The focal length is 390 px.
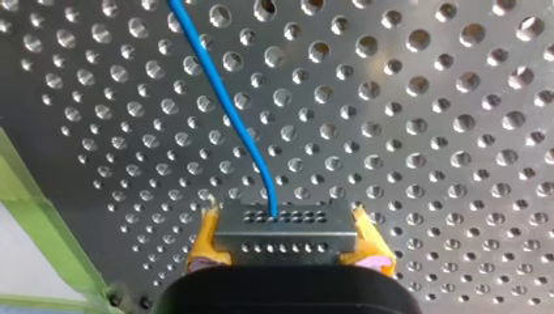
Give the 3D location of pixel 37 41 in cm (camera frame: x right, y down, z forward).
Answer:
(-11.9, -6.2, 19.4)

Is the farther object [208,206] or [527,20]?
[208,206]

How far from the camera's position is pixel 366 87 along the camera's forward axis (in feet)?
0.580

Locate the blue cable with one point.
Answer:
[229,109]

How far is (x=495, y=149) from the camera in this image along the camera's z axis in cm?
18.2

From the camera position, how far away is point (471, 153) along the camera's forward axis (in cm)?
18.6

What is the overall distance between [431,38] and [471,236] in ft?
0.382

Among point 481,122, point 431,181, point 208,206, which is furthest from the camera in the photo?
point 208,206

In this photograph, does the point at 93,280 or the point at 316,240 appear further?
the point at 93,280

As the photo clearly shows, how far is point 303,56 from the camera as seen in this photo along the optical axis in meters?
0.172

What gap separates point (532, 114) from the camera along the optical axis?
0.169 metres

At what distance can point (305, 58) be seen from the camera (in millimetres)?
173

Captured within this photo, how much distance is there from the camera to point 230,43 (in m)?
0.175

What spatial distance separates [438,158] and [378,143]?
0.097ft

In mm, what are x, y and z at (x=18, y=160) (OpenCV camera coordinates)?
(-165, -5, 251)

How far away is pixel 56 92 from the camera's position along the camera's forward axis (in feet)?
0.691

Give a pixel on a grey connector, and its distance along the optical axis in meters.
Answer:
(284,226), 0.114 meters

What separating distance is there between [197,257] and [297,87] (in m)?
0.099

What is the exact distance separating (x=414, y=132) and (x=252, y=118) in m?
0.078
